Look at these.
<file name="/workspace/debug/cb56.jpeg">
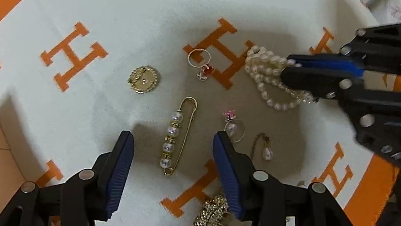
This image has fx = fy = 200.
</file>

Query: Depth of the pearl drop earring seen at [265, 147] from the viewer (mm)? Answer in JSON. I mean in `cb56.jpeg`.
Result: {"value_mm": 130}
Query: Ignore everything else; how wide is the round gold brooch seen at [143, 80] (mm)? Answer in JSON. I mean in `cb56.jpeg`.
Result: {"value_mm": 21}
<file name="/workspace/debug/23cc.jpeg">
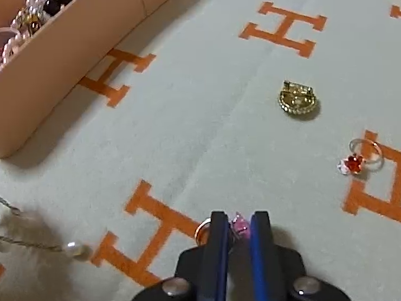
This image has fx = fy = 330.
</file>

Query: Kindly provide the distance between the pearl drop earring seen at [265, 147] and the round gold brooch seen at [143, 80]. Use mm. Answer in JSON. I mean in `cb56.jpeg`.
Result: {"value_mm": 99}
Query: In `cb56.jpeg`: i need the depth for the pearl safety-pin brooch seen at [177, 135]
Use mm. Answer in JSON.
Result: {"value_mm": 132}
